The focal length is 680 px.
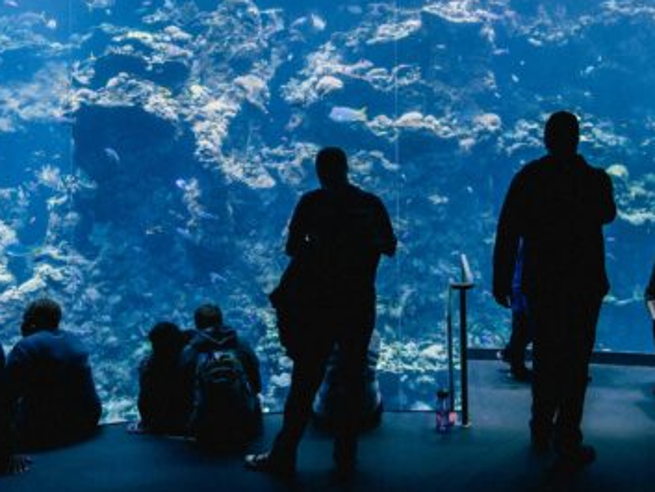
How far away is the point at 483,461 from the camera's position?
416cm

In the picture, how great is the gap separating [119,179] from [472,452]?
17713mm

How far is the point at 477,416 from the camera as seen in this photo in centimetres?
499

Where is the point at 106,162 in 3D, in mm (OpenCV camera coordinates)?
(-6347, -2525, 20105)

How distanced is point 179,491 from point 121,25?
119ft

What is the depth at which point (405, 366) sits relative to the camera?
18511 mm

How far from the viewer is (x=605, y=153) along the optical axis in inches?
836

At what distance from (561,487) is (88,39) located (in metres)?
36.9

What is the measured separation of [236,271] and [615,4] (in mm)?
19417

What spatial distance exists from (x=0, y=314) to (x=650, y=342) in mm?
21597

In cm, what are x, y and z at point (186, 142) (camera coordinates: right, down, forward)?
(-396, -303, 1943)

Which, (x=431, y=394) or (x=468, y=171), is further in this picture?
(x=468, y=171)

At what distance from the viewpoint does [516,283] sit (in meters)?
5.37

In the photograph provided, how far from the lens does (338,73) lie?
67.9ft

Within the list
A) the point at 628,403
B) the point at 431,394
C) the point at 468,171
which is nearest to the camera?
the point at 628,403

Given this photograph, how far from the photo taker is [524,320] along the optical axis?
5.62 m

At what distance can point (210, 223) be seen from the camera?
19.7 m

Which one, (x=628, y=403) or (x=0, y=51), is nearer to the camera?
(x=628, y=403)

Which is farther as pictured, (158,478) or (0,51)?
(0,51)

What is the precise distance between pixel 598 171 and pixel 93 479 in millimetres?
3395

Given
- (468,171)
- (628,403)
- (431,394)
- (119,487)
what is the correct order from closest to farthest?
(119,487) → (628,403) → (431,394) → (468,171)

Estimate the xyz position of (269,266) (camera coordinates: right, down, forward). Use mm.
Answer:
(-1594, 487, 20039)

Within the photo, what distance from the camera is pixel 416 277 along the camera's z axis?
67.5 ft
